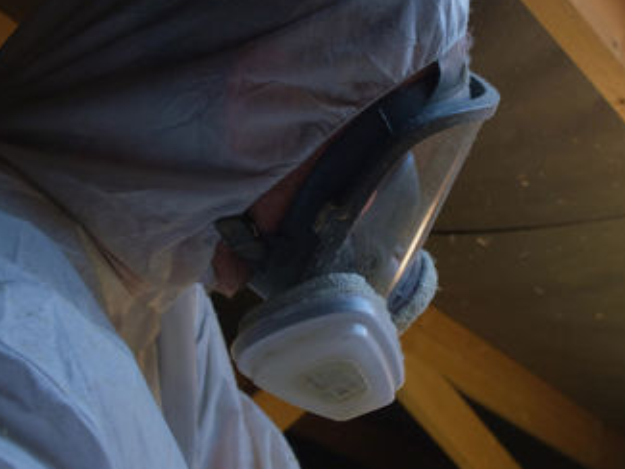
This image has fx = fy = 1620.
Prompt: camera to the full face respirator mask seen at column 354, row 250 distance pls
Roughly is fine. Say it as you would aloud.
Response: ninety-nine centimetres

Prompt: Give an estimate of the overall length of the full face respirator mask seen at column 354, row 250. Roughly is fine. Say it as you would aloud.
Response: twenty-three centimetres

